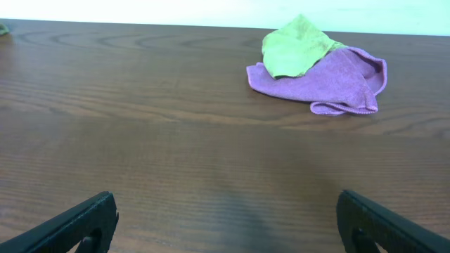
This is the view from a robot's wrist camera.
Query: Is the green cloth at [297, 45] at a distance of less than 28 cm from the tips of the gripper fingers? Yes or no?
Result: no
